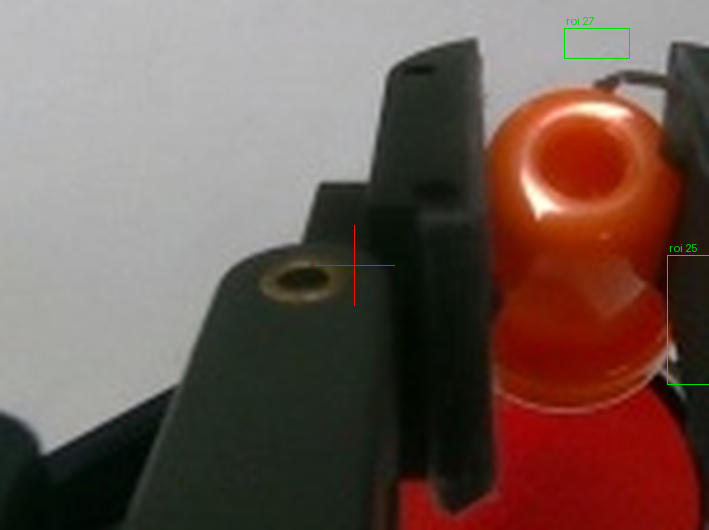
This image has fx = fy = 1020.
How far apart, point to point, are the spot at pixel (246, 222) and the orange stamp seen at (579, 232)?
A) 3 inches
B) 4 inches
B
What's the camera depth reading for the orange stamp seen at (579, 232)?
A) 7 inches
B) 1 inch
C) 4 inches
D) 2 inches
C
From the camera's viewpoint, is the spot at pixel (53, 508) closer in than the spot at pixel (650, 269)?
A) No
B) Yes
B
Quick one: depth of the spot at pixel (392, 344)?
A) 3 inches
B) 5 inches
A
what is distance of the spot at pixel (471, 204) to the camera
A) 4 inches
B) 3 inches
B
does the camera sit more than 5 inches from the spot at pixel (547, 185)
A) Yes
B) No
B
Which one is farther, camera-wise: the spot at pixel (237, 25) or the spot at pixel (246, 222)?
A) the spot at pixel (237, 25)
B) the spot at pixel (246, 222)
A
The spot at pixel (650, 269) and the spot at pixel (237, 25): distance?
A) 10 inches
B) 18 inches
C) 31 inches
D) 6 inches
D
